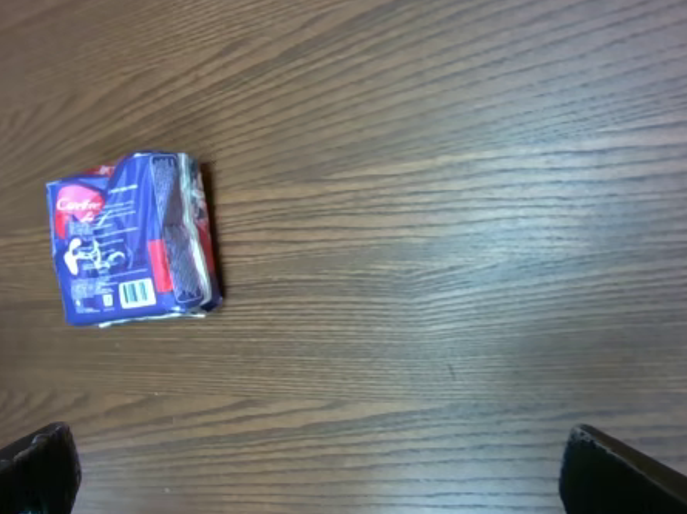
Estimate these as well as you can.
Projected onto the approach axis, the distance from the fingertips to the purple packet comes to 27.3 cm.
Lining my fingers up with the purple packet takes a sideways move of 13.9 cm to the left.
